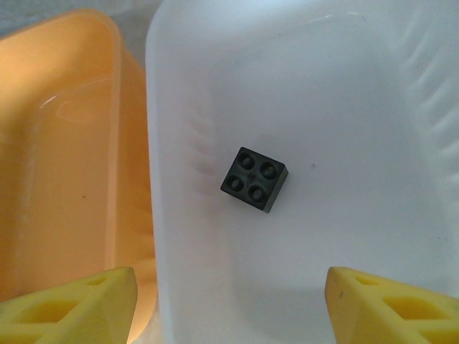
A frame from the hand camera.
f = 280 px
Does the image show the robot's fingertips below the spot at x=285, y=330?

No.

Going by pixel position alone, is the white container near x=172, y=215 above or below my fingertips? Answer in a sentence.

The white container near x=172, y=215 appears above the fingertips in the 2D image.

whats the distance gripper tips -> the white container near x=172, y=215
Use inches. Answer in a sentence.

The white container near x=172, y=215 lies roughly 2 in from the fingertips.

